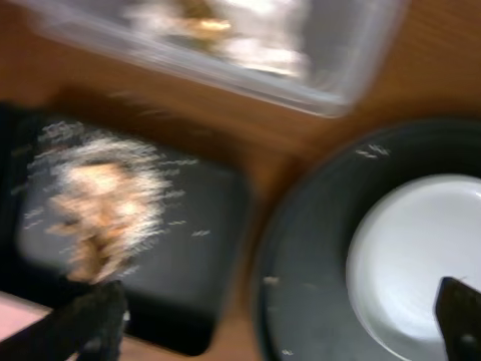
[request] from the fingertips, is the black rectangular tray located at (184,271) under 10 cm away
Answer in JSON.
[reply] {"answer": false}
[request] For the bowl located at (444,255), what's the left/right correction for the gripper, in cm? Answer in JSON. Count right as positive.
[reply] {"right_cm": 16}
[request] How far is it from the fingertips to the brown scrap located at (214,21), in cm? Answer in JSON.
[reply] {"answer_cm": 27}
